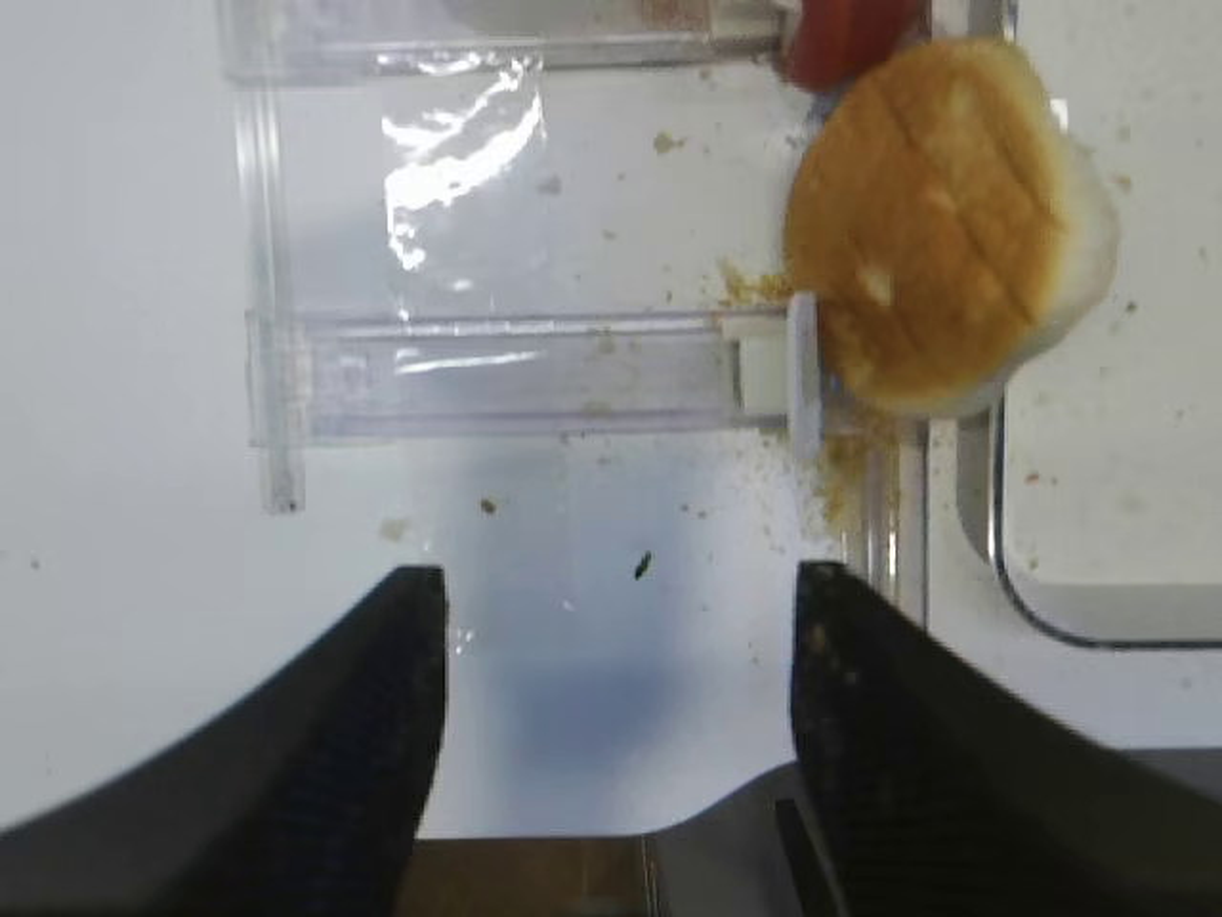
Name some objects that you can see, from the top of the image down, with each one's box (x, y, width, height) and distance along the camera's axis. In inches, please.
red tomato: [787, 0, 141, 92], 8.3 in
white tray: [993, 0, 229, 646], 10.3 in
bread bun: [785, 38, 334, 378], 8.0 in

